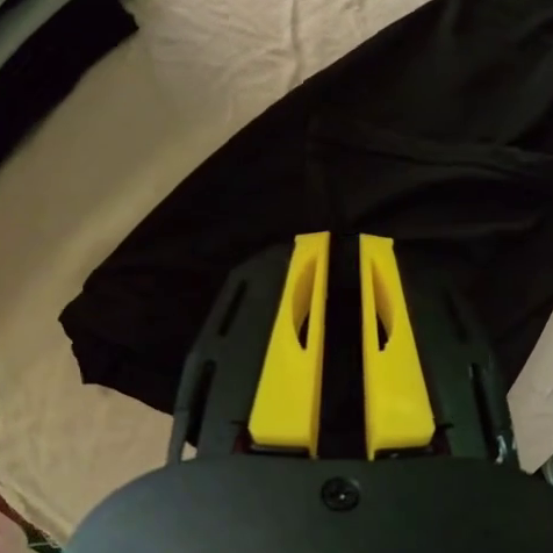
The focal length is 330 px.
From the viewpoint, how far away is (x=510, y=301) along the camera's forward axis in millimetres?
215

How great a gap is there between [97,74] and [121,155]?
7.2 centimetres

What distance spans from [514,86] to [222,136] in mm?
269

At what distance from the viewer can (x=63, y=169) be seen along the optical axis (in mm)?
197

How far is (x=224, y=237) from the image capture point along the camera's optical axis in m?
0.20

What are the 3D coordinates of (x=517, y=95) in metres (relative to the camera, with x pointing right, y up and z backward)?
(0.217, 0.166, -0.216)

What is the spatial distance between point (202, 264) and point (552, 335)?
0.30m

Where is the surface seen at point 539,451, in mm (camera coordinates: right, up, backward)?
(246, -185, -230)

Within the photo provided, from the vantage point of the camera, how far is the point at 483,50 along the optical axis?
0.708 ft

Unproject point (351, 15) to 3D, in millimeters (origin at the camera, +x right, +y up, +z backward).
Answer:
(53, 218, -214)

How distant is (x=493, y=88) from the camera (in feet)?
0.70

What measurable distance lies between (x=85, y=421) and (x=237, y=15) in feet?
1.03

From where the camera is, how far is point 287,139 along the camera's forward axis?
0.20m

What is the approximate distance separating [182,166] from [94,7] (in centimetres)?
14.5

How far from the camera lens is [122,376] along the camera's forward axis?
0.20 m

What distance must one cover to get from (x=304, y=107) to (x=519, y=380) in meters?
0.28

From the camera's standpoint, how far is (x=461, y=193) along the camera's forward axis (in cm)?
20.8

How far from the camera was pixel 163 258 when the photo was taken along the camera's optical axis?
0.19 meters
